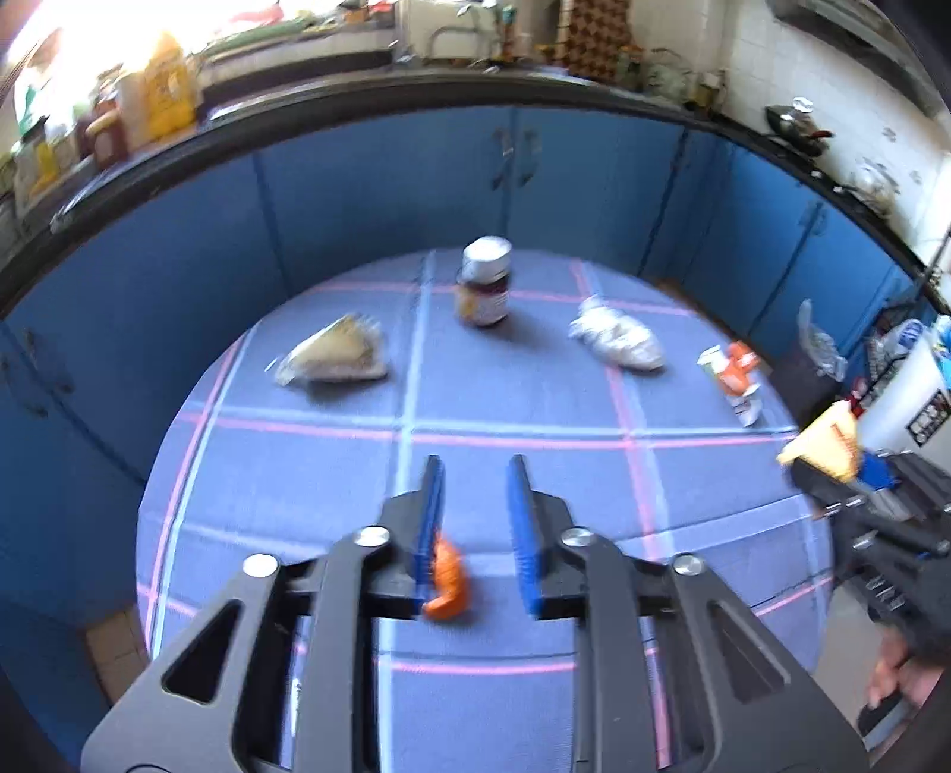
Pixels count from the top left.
Can you tell whether the white cap is broader than 5.7 cm? Yes or no? -> No
How much distance separates the camera from the white cap? [centimeters] -> Approximately 26.8 cm.
